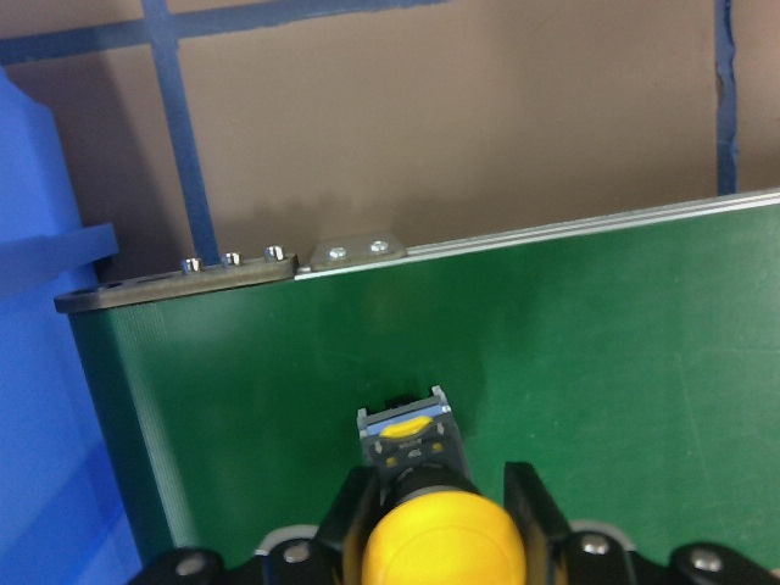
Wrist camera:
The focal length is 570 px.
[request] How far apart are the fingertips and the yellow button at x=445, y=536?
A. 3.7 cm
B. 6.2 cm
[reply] A
